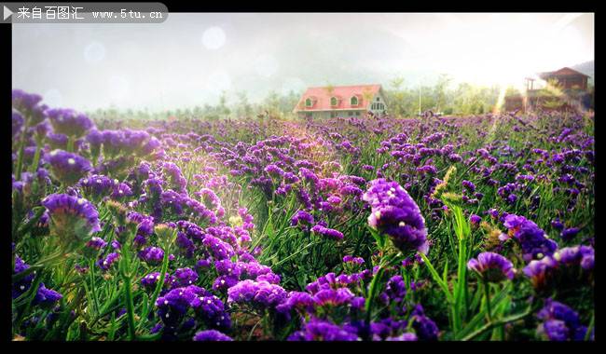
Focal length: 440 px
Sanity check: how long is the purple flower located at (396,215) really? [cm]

Approximately 12.1 centimeters.

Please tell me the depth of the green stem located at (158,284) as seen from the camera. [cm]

Approximately 71.7 centimeters.

